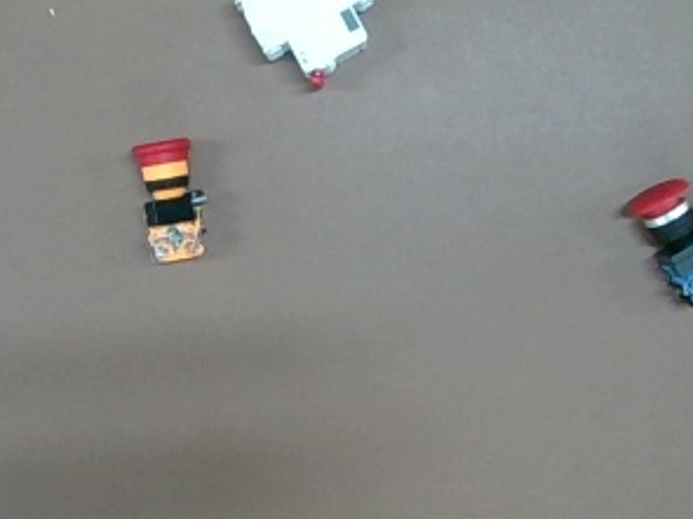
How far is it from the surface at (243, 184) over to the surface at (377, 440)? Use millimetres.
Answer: 193 mm
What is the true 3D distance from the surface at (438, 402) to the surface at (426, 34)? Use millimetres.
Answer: 242 mm
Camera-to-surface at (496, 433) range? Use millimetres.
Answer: 611 mm
